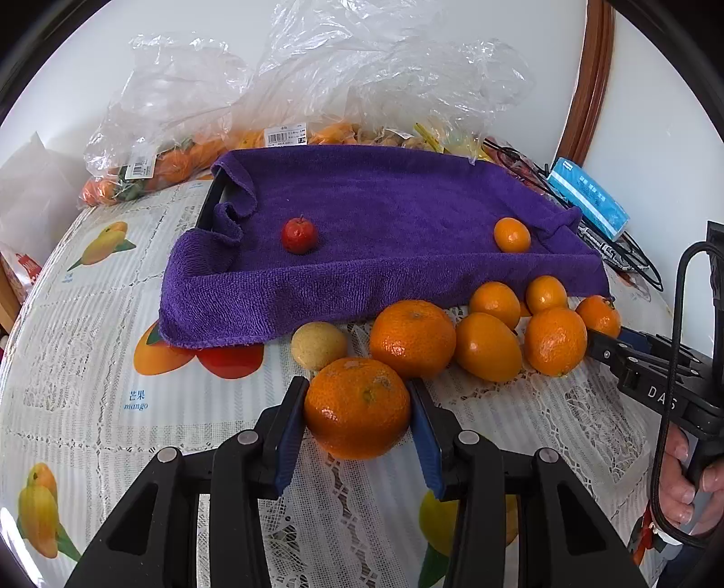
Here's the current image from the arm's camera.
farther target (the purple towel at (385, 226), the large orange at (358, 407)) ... purple towel
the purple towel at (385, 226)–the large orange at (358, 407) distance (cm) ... 16.1
